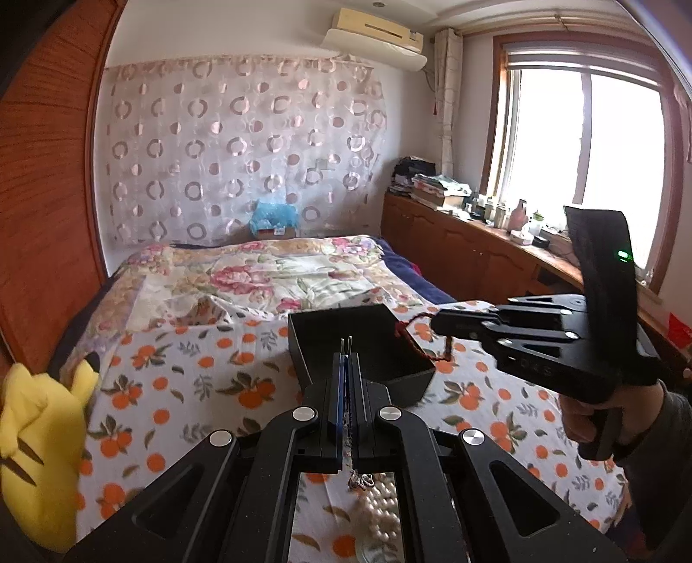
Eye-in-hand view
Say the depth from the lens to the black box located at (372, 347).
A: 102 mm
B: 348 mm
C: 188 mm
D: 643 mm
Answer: B
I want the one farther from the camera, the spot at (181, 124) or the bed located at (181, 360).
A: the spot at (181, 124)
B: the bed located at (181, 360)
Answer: A
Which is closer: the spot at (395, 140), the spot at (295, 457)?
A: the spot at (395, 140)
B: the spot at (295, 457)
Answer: B
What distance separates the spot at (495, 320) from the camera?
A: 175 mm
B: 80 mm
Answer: A
